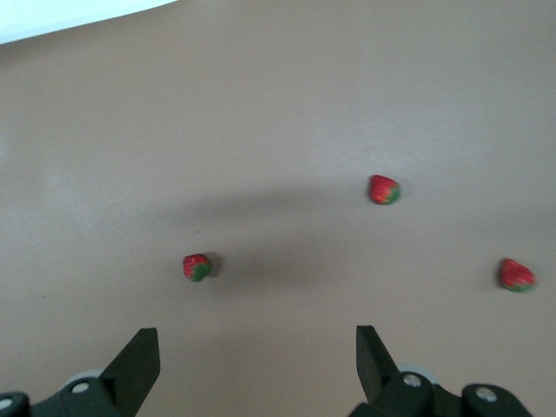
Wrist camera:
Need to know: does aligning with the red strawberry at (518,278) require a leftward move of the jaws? nope
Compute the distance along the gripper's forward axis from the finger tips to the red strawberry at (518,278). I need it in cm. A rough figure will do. around 20 centimetres
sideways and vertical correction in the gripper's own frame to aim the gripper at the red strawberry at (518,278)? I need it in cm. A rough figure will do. 28 centimetres right and 4 centimetres down
